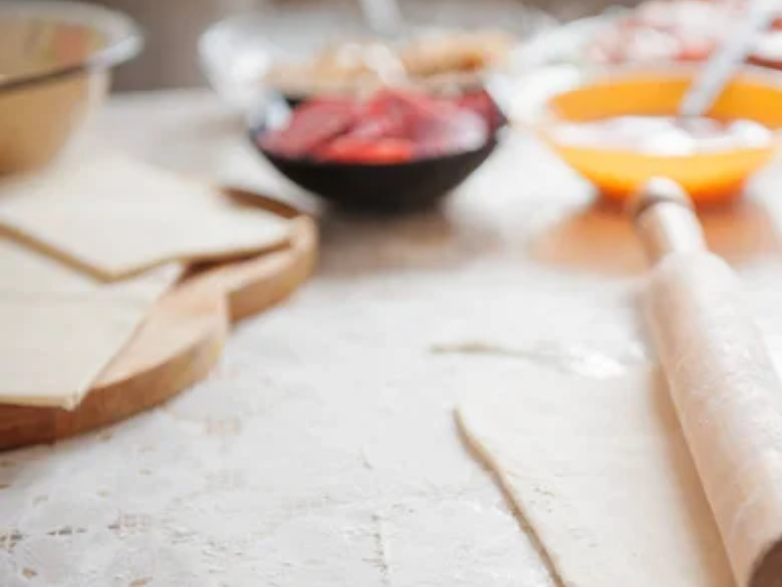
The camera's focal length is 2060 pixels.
Which one is less deep in the scene, the black bowl at (378,175) or the flat dough piece on board at (654,487)? Reply in plain English.
=> Of the black bowl at (378,175) and the flat dough piece on board at (654,487), the camera is closer to the flat dough piece on board.
Which one is less deep in the scene, the orange bowl at (662,99) or the wooden rolling pin at (748,437)? Reply in plain English.
=> Of the orange bowl at (662,99) and the wooden rolling pin at (748,437), the camera is closer to the wooden rolling pin.
Which one is less deep in the scene, the spoon in orange bowl at (730,53) or the spot at (193,334)? Reply in plain English.
=> Of the spoon in orange bowl at (730,53) and the spot at (193,334), the camera is closer to the spot at (193,334).
Tell me the distance between the spoon in orange bowl at (730,53) and the orange bowl at (662,99). [millimetres] Reply in plain English.
=> The 3D distance between the spoon in orange bowl at (730,53) and the orange bowl at (662,99) comes to 51 mm.
